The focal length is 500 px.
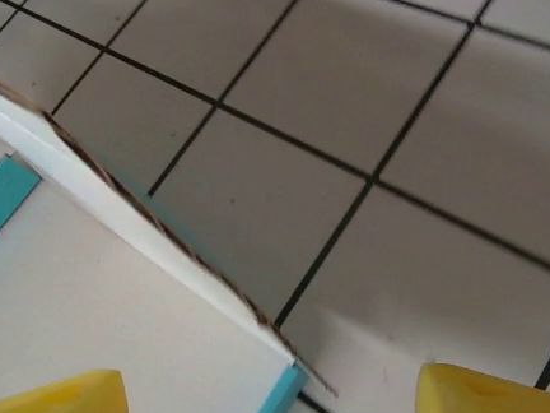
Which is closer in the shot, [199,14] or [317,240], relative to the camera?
[317,240]

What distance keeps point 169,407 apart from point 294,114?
157 mm

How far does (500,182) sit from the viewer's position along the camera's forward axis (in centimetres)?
22.6

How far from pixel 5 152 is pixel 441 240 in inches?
10.40

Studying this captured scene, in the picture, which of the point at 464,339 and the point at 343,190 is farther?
the point at 343,190

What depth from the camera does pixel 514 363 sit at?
0.198 metres

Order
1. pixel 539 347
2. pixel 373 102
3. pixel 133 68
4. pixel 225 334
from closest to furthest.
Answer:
pixel 539 347 < pixel 225 334 < pixel 373 102 < pixel 133 68

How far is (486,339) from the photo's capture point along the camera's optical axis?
0.203 m

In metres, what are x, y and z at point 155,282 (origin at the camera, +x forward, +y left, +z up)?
(0.250, 0.060, -0.038)

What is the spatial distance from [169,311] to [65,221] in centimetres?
8.8

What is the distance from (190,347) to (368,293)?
0.086 m

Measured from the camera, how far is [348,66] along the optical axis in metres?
0.270

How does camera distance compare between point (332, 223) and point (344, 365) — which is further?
point (332, 223)

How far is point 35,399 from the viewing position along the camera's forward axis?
7.6 cm

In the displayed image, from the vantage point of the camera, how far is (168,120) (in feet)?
0.945

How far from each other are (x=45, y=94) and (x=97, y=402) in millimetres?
292

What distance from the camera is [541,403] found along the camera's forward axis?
0.241 feet

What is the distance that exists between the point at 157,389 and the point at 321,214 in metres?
0.111

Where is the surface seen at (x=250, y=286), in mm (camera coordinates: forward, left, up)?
(237, 12, -37)

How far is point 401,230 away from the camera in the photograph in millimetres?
230

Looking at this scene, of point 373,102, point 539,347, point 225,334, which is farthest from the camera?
point 373,102

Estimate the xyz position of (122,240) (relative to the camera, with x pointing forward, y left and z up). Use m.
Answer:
(0.263, 0.081, -0.018)

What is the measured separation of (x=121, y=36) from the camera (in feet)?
1.069
